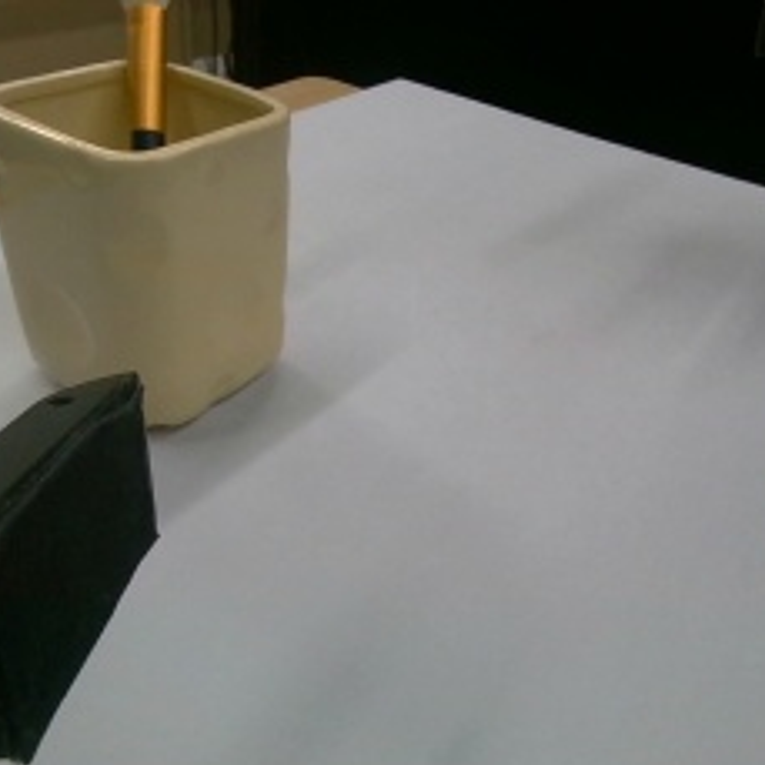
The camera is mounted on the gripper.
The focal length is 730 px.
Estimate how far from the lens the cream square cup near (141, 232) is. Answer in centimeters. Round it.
Roughly 22cm from the viewpoint.
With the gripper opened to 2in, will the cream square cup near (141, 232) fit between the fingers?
no
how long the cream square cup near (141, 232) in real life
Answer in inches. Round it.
5in end to end.
